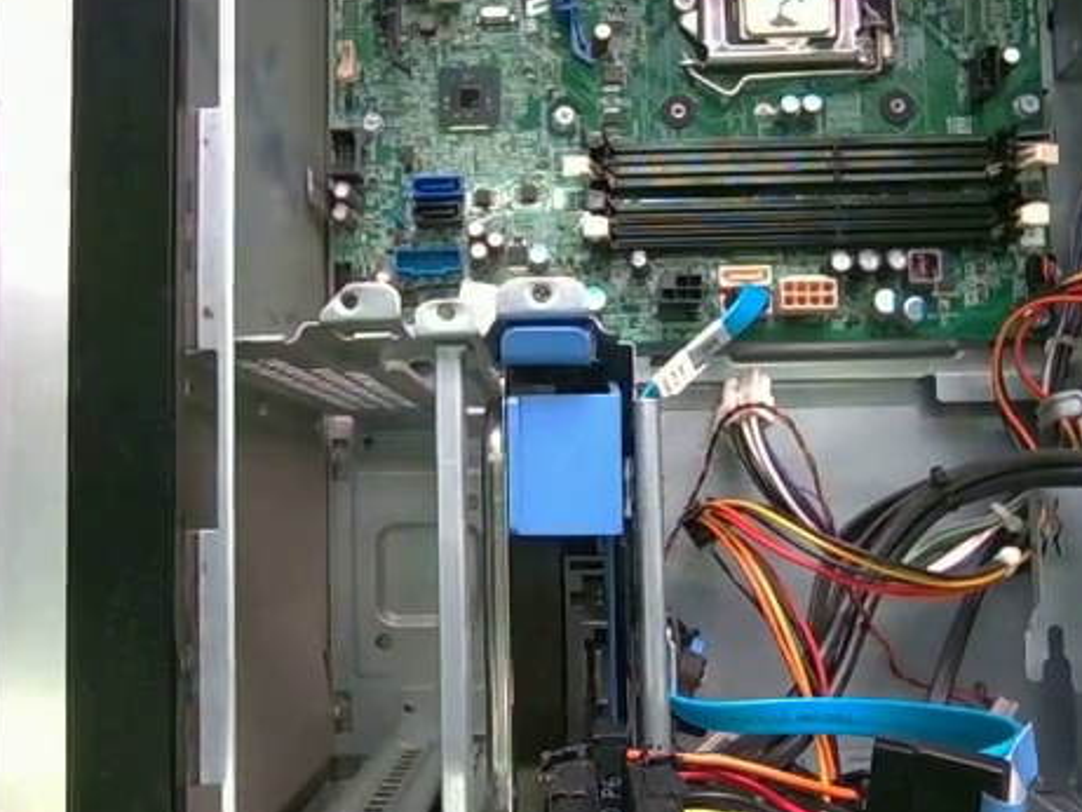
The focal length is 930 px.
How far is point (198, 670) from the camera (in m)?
0.164
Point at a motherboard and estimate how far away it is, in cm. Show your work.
Location: (670, 88)
Edges: (334, 109), (1043, 109)
Size in pixels = 1043 - 334 = 709 px
Actual size ≈ 24.7 cm
Distance = focal length · actual size / size in pixels = 930 · 24.7 / 709 = 32.4 cm
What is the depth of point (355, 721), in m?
0.327
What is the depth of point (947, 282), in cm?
31.8
